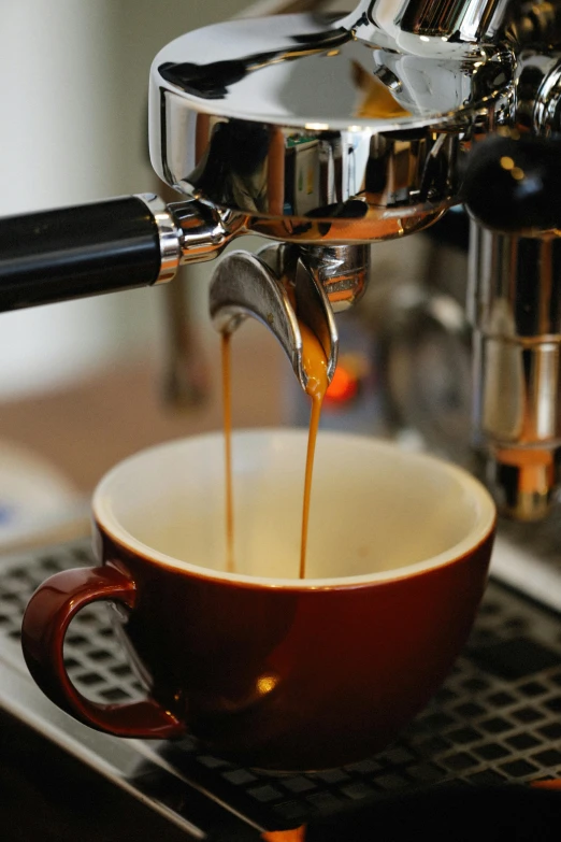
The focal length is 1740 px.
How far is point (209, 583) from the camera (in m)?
0.396
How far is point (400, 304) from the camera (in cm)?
56.4
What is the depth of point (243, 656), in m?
0.401
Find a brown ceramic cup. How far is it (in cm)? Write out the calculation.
Position in the image: (271, 617)
Endpoints: (23, 637), (487, 559)
Size in pixels = sqrt((487 - 23)**2 + (637 - 559)**2) = 471 px
True size ~ 11.1 cm
Depth = focal length * true size / size in pixels = 1740 * 11.1 / 471 = 41.0 cm
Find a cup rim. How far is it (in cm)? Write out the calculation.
Position in the image: (272, 582)
Endpoints: (91, 511), (494, 521)
Size in pixels = sqrt((494 - 91)**2 + (521 - 511)**2) = 403 px
True size ~ 9.6 cm
Depth = focal length * true size / size in pixels = 1740 * 9.6 / 403 = 41.4 cm
